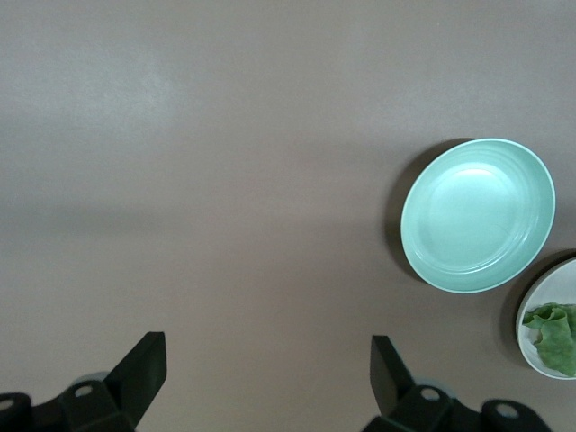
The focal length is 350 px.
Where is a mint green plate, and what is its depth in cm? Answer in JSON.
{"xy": [479, 211], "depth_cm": 44.7}
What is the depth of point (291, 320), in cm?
47.6
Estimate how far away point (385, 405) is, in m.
0.124
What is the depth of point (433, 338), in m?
0.503
